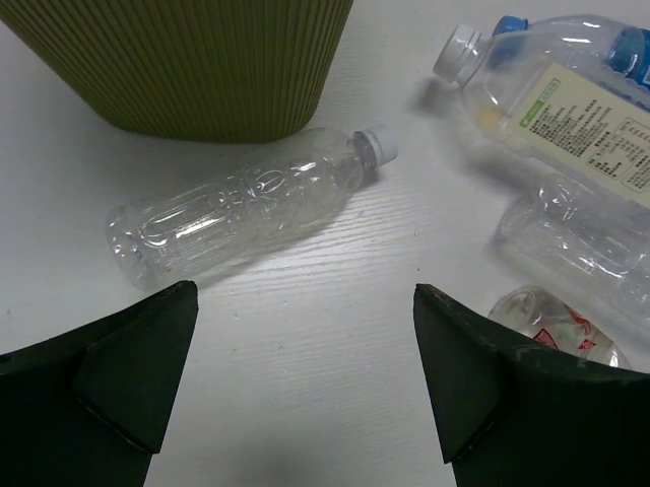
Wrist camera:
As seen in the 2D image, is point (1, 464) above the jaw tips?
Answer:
No.
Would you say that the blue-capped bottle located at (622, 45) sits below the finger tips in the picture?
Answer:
No.
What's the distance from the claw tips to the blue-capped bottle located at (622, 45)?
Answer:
The fingertips are 39.3 cm from the blue-capped bottle located at (622, 45).
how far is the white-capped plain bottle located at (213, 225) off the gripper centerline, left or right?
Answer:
7.7 cm to the left, roughly.
